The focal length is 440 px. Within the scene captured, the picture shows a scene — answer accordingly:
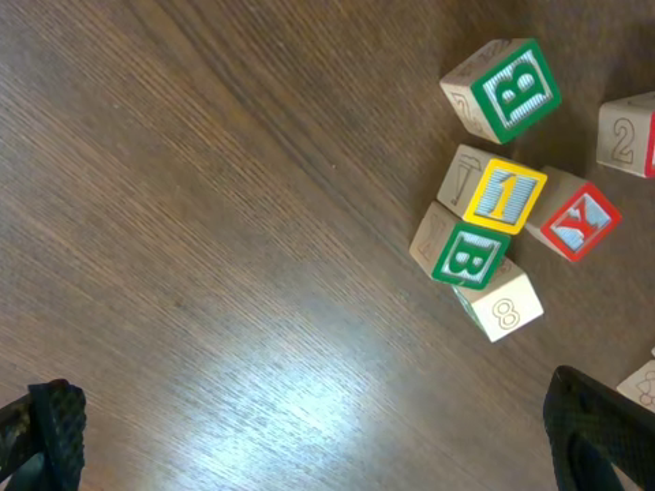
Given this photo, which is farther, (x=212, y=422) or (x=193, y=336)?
(x=212, y=422)

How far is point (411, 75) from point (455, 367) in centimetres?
17.3

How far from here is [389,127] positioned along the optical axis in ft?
0.686

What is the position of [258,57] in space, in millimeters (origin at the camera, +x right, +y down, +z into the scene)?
(-30, -80, 187)

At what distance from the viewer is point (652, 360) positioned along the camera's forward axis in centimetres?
29.9

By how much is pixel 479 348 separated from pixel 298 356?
11.0 centimetres

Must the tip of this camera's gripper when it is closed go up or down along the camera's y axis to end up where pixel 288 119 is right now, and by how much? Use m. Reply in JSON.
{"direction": "up", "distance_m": 0.091}

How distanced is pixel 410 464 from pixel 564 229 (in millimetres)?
191

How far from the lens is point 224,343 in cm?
24.3

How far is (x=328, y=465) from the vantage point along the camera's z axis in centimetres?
29.5

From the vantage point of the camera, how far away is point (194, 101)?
7.49 inches

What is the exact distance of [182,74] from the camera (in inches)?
7.28

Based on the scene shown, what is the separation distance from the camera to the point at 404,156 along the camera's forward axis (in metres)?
0.216

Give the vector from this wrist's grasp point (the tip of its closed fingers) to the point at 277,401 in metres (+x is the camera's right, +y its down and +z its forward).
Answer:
(-0.024, 0.060, 0.171)

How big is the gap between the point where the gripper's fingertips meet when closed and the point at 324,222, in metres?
0.136

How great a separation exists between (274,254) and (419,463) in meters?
0.189

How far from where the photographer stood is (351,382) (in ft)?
0.879

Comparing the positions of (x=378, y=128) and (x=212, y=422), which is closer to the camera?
(x=378, y=128)

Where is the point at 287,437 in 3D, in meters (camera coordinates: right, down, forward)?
(-0.026, 0.122, 0.279)

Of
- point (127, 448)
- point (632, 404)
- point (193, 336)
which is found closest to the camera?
point (632, 404)

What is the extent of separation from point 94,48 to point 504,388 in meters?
0.293

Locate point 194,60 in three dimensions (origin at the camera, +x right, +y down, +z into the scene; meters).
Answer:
(-0.056, -0.078, 0.183)

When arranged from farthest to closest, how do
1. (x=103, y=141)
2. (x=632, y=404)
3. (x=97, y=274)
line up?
(x=97, y=274) → (x=103, y=141) → (x=632, y=404)

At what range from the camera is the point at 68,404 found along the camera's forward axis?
82 mm

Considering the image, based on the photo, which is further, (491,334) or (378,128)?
(491,334)

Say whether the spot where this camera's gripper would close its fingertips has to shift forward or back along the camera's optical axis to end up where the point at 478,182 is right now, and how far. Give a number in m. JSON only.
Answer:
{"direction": "forward", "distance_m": 0.100}

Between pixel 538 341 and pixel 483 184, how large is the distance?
134 mm
